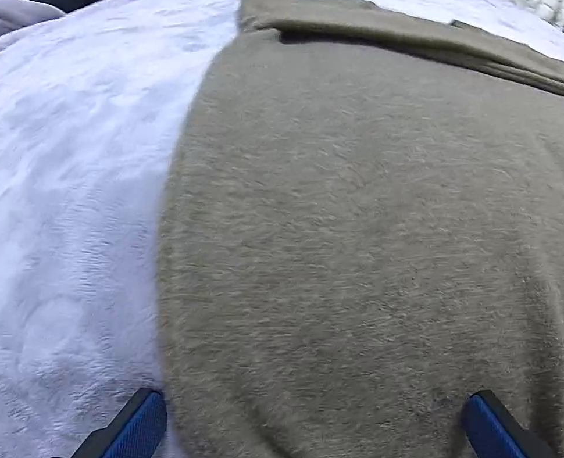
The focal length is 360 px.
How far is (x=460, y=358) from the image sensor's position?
3.66 inches

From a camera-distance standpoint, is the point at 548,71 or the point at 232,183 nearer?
the point at 232,183

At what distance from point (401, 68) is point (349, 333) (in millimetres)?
185

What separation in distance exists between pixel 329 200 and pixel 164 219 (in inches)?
2.18

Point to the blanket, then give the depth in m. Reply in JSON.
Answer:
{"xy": [8, 239], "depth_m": 0.111}

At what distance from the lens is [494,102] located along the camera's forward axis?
0.191 m

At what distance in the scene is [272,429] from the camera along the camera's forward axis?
88 millimetres

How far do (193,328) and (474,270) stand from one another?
0.090m

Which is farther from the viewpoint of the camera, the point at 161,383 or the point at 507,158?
the point at 507,158

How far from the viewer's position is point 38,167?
0.433 ft

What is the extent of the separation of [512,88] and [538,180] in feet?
0.488

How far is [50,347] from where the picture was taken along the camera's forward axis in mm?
95

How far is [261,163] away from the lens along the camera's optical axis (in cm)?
12.9

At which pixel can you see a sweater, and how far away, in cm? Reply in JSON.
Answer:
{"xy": [398, 251], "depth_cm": 10.7}

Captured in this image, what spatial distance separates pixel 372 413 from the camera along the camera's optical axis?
0.292 ft

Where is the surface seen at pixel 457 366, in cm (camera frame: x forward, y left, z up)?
(9.2, -5.3, -4.0)

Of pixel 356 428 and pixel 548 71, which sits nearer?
pixel 356 428

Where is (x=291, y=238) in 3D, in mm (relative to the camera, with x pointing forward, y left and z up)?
(110, -3, -3)

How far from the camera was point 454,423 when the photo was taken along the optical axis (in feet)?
0.284
